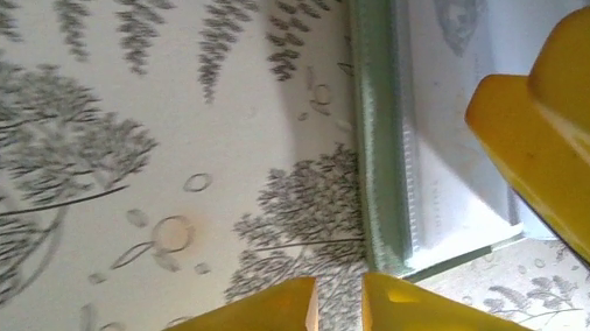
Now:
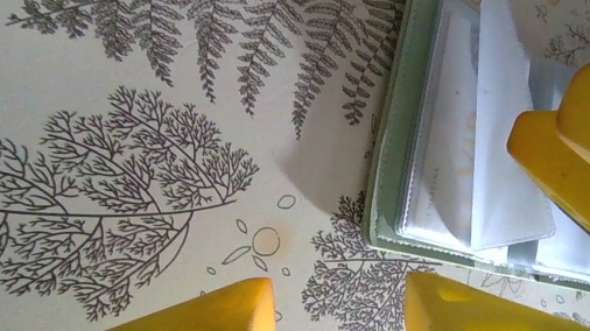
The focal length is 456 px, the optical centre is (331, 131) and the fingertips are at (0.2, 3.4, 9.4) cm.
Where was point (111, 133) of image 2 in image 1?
out of view
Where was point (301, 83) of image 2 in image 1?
[209, 31]
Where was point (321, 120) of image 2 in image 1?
[239, 77]
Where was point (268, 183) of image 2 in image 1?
[171, 161]
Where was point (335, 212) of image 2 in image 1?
[263, 190]
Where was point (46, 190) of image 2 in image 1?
out of view
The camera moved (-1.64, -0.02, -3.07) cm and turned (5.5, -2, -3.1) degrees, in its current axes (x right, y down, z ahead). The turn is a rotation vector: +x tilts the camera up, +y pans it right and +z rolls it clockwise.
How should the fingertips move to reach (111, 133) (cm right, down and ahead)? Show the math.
Same point in image 1: out of view, so can't triangulate
Depth by eye ~ 12.0 cm
Right of the camera = (x - centre x) * depth / focal length = (111 - 331) * 12.0 / 456 = -5.8 cm
Down from the camera = (y - centre y) * depth / focal length = (133 - 131) * 12.0 / 456 = 0.1 cm
From the fingertips = (right, down, depth) - fingertips = (-5.8, 0.1, 12.0) - (0.2, 3.4, 9.4) = (-6.0, -3.3, 2.6) cm
Is that point where the fingertips would close? no
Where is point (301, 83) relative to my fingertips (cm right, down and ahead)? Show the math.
Same point in image 1: (209, 31)
Lens distortion: small
Corrected for the turn = (209, 31) rotated by (-5.5, 2, 3.1) degrees = (232, 71)
Shift in x = 232 - 301 = -69 px
Pixels from centre = 232 - 331 = -99 px
Depth = (focal length * move right - pixels from centre * move ahead) / shift = (456 * (-1.64) - (-99) * (-3.07)) / (-69) = (-747.84 - 303.93) / (-69) = -1051.77 / (-69) = 15.2 cm
Right of the camera = (x - centre x) * depth / focal length = (301 - 331) * 15.2 / 456 = -1.0 cm
Down from the camera = (y - centre y) * depth / focal length = (83 - 131) * 15.2 / 456 = -1.6 cm
From the fingertips = (right, down, depth) - fingertips = (-1.0, -1.6, 15.2) - (0.2, 3.4, 9.4) = (-1.2, -5.0, 5.8) cm
Is that point where the fingertips would close? no
